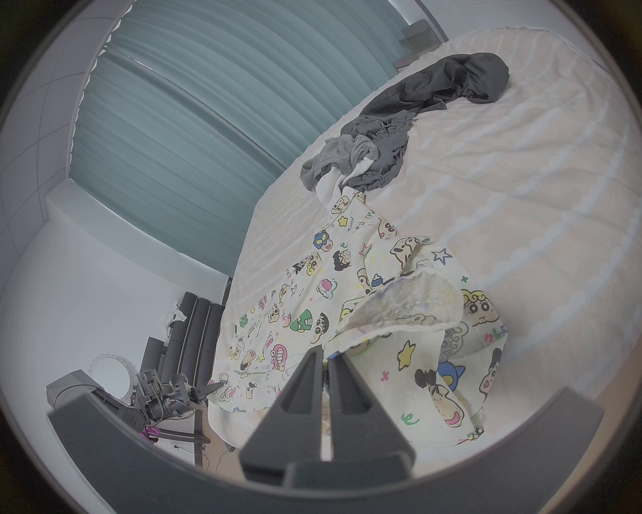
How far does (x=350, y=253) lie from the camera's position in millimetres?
266

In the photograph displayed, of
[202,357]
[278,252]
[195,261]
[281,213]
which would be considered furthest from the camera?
[195,261]

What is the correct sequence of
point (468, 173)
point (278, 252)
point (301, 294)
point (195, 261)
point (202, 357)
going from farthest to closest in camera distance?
point (195, 261)
point (202, 357)
point (278, 252)
point (301, 294)
point (468, 173)

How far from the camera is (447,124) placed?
26.6 centimetres

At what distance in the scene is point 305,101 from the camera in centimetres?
102.3

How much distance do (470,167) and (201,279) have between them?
98.18 inches

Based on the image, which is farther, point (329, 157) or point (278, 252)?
point (278, 252)

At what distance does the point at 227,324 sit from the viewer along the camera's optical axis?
592 millimetres

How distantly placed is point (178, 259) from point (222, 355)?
1.97 metres

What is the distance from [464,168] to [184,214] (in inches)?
85.54

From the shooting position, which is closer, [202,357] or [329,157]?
[329,157]

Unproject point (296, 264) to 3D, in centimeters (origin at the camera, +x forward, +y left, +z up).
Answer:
(39.6, 5.6, -1.7)

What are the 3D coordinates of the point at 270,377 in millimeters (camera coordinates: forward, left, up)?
(264, 90, -215)

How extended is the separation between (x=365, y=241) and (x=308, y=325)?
17.0cm

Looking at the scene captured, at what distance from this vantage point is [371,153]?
0.32 m

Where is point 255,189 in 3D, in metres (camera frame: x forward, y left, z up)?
(1.502, 0.616, 0.630)

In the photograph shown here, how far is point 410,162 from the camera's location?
0.970ft

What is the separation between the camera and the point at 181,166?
1.20 metres

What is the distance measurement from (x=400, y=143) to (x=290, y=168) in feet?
3.13

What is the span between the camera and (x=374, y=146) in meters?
0.31

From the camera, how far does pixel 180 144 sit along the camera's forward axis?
3.474 feet

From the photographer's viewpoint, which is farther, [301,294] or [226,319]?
[226,319]

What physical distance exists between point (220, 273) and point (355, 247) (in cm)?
244.1
